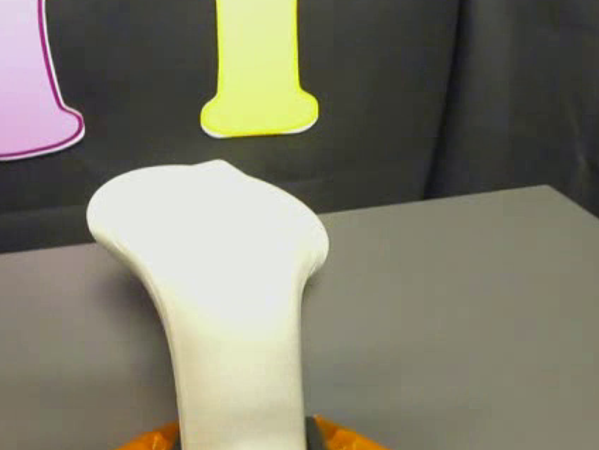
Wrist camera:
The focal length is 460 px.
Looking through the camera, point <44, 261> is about 27 cm away.
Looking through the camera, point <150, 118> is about 62 cm away.
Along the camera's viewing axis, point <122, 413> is 18 cm out.
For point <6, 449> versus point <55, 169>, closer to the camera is point <6, 449>.
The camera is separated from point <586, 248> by 28 cm.
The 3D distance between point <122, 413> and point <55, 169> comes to 53 cm.
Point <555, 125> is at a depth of 67 cm.
